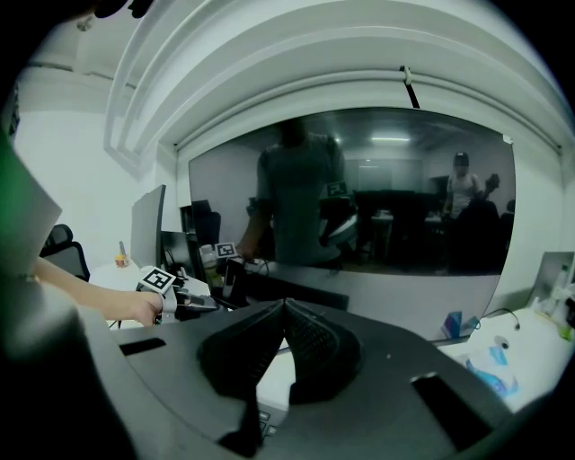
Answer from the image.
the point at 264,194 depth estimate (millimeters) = 189
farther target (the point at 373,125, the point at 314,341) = point at 373,125
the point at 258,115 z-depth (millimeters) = 608
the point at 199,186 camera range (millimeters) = 244
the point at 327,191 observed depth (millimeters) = 156
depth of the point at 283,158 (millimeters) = 167
